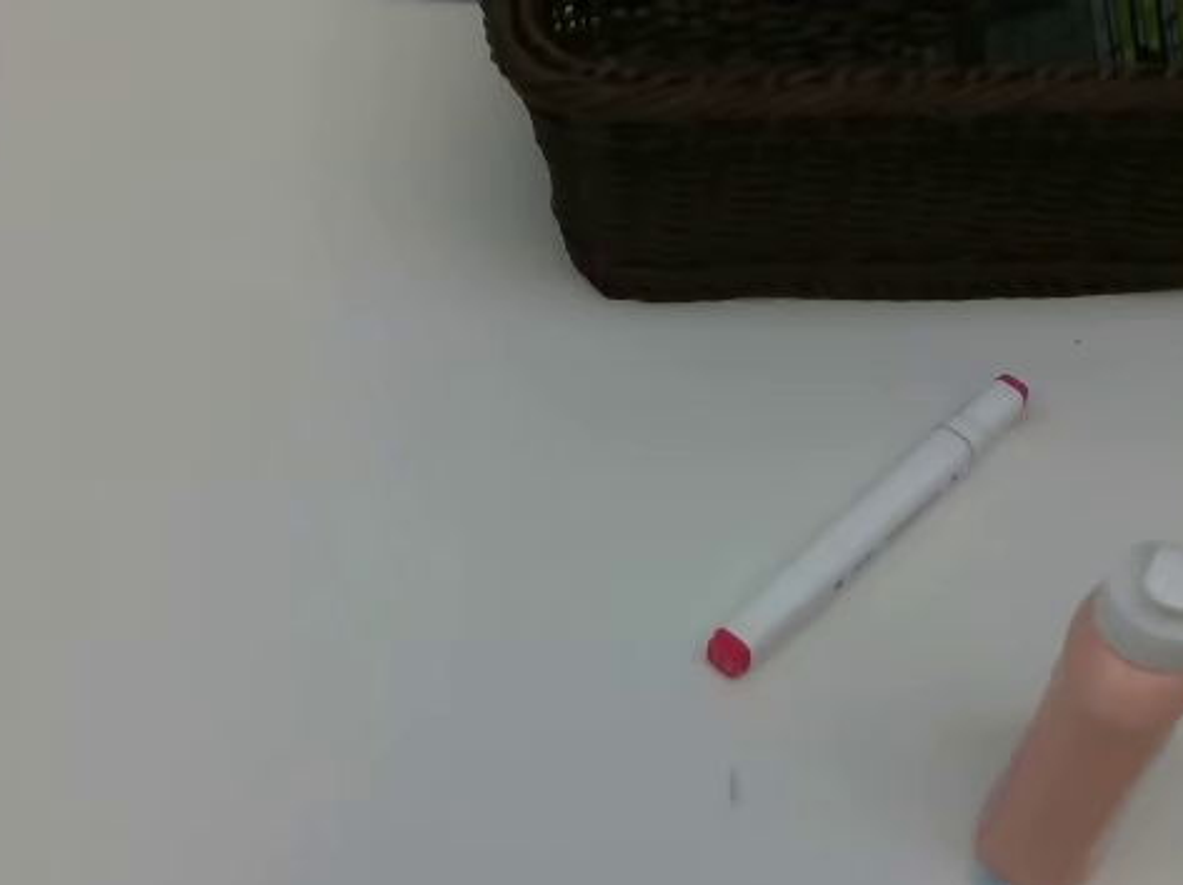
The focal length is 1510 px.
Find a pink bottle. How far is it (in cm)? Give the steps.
Location: (1141, 656)
Edges: (1046, 690), (1162, 748)
Apparent size = √((1162 - 1046)² + (748 - 690)²) = 130 px
Physical size ≈ 2.9 cm
Depth = focal length · physical size / apparent size = 1510 · 2.9 / 130 = 33.7 cm
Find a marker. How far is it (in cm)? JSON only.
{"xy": [964, 438], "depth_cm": 48.0}
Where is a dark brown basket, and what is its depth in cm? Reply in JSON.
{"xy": [746, 148], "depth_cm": 43.6}
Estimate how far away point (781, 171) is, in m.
0.450
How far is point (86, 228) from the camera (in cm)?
49.6
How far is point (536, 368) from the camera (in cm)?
48.7
